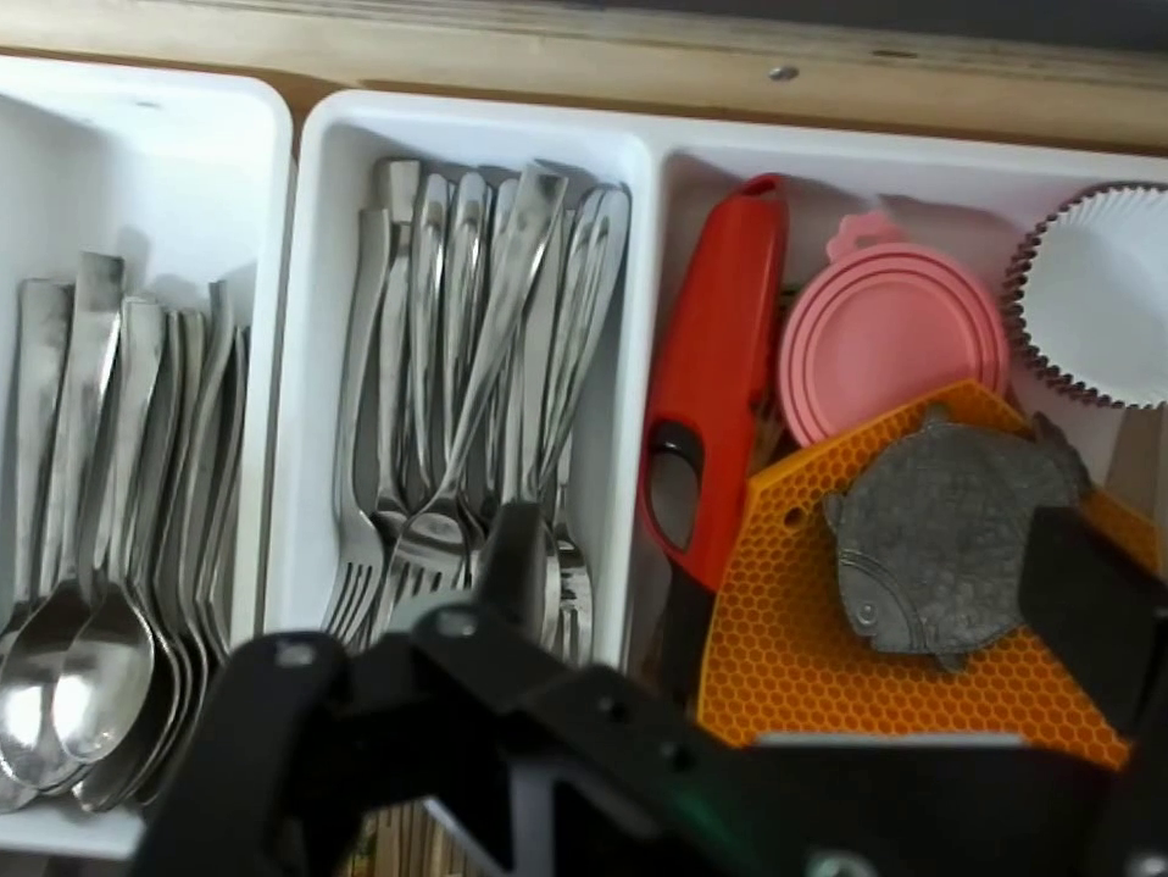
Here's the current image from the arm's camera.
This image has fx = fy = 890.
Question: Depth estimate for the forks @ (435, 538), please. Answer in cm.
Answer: Approximately 33.9 centimetres

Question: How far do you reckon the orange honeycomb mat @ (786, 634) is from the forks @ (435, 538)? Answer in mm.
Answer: Approximately 135 millimetres

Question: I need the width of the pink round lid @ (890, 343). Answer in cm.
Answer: Approximately 8.2 centimetres

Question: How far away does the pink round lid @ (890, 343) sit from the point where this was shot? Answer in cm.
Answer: Approximately 33.2 centimetres

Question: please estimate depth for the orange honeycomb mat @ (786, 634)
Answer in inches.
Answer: Approximately 12.8 inches

